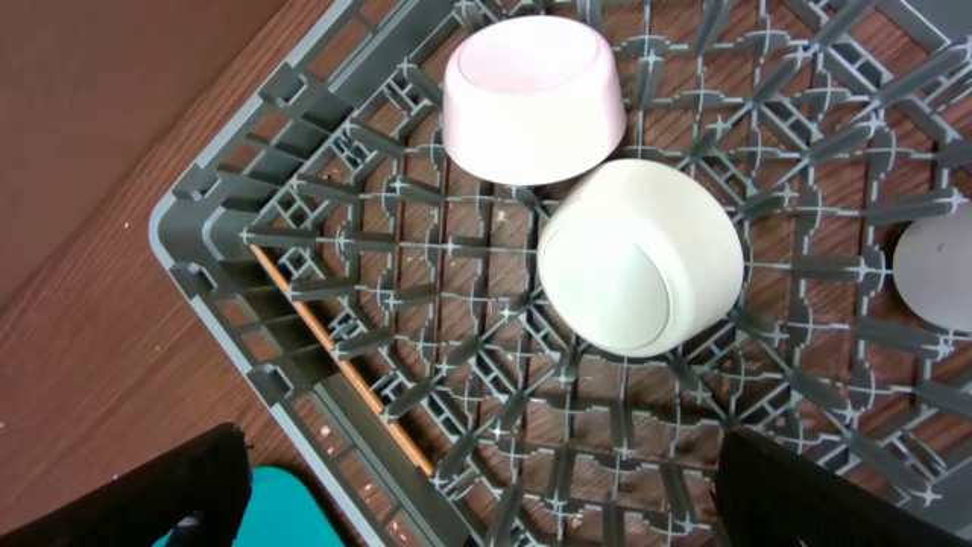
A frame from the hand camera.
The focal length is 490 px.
Q1. What depth does the camera see the dish rack located at (306,350) at? Answer in a sentence.
A1. The camera depth at the dish rack located at (306,350) is 15.3 inches.

Q2. Where's the dish rack located at (306,350) relative to the claw, left or right? Answer in a sentence.
A2. With the gripper as reference, the dish rack located at (306,350) sits to the left.

